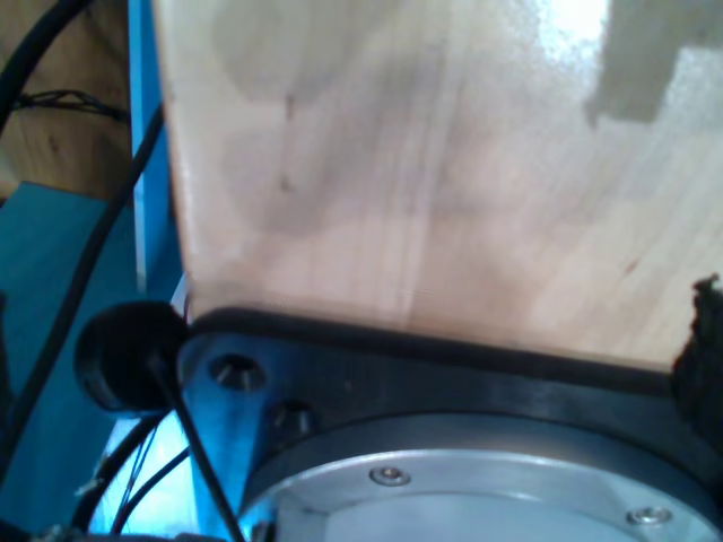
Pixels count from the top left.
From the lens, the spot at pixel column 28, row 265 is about 121.0 centimeters away.
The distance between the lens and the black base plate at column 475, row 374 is 13.1 centimeters.
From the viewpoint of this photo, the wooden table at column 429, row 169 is 10.5 centimeters away.
